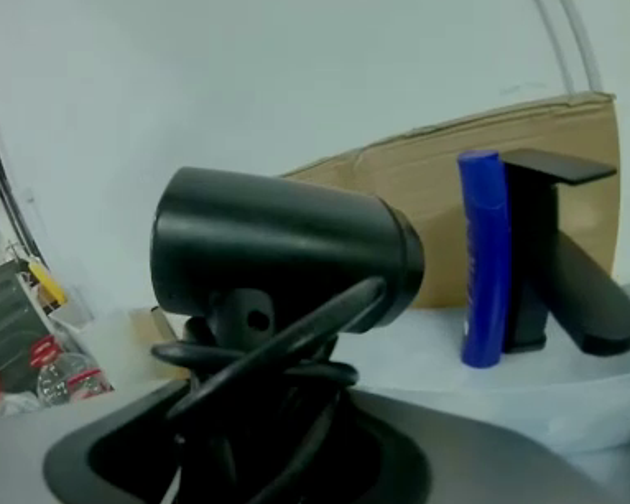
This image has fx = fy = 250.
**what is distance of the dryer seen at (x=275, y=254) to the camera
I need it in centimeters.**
10.1 cm

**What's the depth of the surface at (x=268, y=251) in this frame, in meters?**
0.100 m

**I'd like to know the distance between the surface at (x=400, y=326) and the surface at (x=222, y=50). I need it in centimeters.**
44.0 cm

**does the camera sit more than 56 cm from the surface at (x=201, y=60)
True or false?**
false

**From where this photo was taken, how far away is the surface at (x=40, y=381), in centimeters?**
42.2 cm

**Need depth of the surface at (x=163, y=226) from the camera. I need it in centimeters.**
8.5 cm

